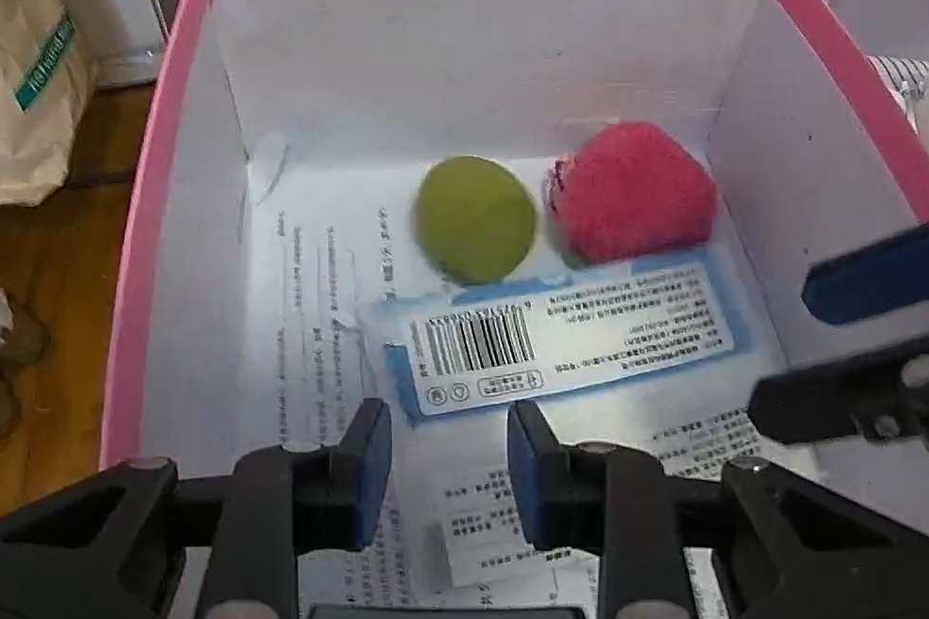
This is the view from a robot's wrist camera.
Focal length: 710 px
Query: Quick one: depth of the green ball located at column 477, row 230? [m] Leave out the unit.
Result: 0.240
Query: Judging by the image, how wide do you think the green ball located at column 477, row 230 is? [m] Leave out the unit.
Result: 0.044
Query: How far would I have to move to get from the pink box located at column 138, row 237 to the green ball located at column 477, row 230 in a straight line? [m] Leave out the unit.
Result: 0.125
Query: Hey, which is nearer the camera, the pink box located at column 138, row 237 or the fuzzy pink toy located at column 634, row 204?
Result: pink box
